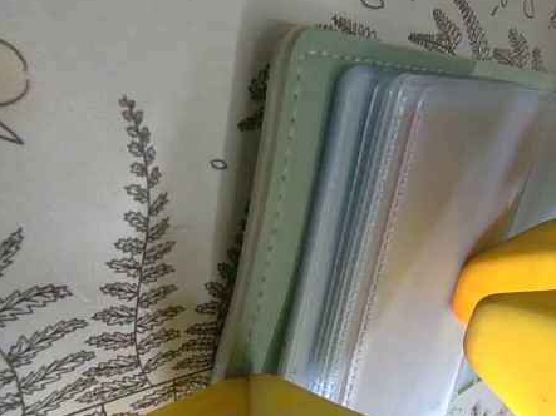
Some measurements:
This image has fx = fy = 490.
Prompt: does the camera sit more than 20 centimetres from the point at <437, 182>
Response: no

Prompt: Need depth of the point at <103, 254> from the camera. A rough figure will do. Write numbers in words.
Response: seven centimetres

Prompt: Let me know whether the point at <240, 320> is farther from the camera than 20 centimetres.
Response: no

Prompt: Camera distance of the point at <411, 411>? A rough figure will do. Write numbers in words.
Response: fourteen centimetres

Prompt: How far from the point at <546, 188> is the point at <411, 411>? A rough figure will do. Write numbers in words.
Response: seven centimetres

Prompt: Would you say the point at <296, 376> or the point at <546, 188> is farther from the camera?
Response: the point at <546, 188>

Prompt: Please tell me the depth of the point at <265, 156> as seen from the camera. A rough figure will do. Write numbers in words.
Response: eight centimetres

